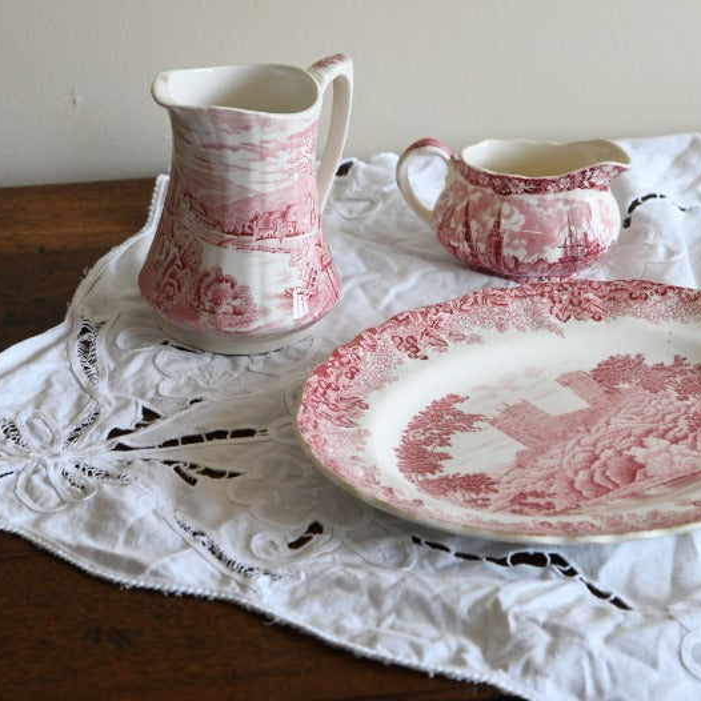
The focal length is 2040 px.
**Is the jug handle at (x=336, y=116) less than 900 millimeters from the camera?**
nope

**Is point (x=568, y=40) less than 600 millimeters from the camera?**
nope

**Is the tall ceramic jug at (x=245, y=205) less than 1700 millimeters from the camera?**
yep

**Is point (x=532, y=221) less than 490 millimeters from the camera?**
nope

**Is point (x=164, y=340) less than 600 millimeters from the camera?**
nope

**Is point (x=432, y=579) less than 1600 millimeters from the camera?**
yep

